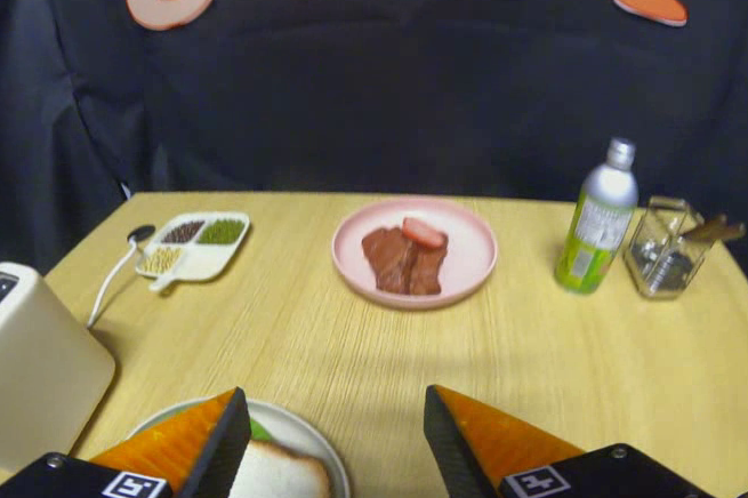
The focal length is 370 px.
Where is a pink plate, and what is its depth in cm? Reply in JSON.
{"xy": [468, 259], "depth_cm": 44.4}
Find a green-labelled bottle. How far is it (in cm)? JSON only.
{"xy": [598, 218], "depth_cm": 30.3}
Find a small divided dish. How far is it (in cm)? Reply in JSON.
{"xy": [195, 245], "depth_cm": 52.5}
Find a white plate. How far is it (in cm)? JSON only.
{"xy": [327, 458], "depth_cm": 23.7}
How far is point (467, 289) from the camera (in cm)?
37.4
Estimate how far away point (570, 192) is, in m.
0.56
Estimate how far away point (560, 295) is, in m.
0.37
